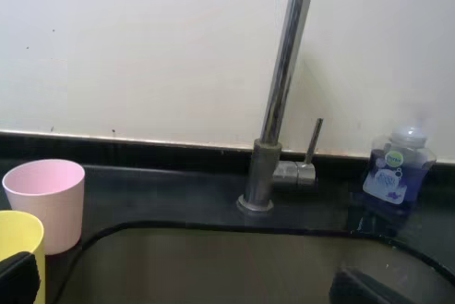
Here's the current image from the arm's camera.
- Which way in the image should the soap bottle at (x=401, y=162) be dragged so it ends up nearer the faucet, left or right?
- Left
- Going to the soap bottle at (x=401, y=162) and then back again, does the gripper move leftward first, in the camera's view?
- No
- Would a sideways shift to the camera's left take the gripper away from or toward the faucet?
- Away from
